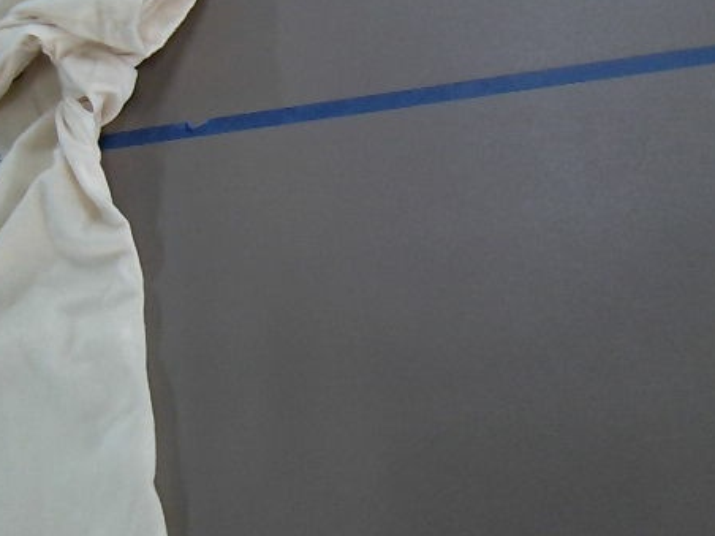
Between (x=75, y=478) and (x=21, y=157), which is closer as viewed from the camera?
(x=75, y=478)

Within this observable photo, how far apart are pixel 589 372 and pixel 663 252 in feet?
0.198

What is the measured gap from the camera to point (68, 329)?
0.322 meters

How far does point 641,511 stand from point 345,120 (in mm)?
214

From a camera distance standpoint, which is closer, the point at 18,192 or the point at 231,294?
the point at 231,294

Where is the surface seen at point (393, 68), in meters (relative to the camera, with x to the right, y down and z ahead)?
(0.017, -0.097, 0.362)

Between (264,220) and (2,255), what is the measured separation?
12.2 centimetres

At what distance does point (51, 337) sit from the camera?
32.2 cm

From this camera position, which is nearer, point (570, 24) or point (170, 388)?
point (170, 388)

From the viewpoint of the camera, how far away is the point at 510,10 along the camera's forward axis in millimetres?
364

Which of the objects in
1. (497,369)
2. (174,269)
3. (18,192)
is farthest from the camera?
(18,192)

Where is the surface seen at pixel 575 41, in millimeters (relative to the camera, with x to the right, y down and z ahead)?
(103, -107, 348)

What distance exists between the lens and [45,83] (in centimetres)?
40.2

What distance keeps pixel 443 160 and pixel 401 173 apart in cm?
2.0

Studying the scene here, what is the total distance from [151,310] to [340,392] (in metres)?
0.096

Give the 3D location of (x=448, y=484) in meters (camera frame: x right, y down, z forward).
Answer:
(0.034, 0.081, 0.270)

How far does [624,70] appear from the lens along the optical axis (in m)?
0.336

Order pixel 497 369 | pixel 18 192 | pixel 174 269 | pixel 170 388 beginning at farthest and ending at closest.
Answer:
pixel 18 192 → pixel 174 269 → pixel 170 388 → pixel 497 369

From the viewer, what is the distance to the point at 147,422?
0.972 feet

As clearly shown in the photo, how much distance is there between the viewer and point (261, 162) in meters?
0.352

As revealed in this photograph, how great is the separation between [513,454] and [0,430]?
21.1 centimetres

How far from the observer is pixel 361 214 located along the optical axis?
32.9 centimetres

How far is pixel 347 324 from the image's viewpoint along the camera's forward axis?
0.306 m
